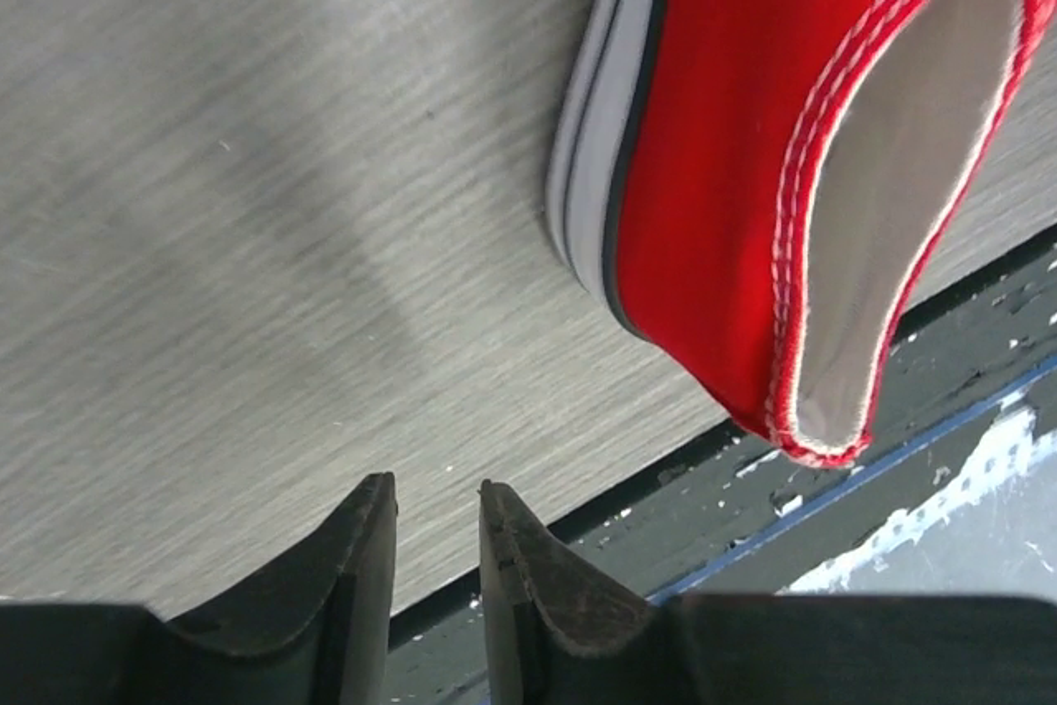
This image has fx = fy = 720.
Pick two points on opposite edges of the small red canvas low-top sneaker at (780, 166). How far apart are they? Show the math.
Physical size ≈ 7.3 cm
Edges: (574, 78), (938, 235)
Size in pixels = √((938 − 574)² + (235 − 78)²) = 396 px
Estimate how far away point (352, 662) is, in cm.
7.6
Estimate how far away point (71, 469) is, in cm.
17.1
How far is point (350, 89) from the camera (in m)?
0.14
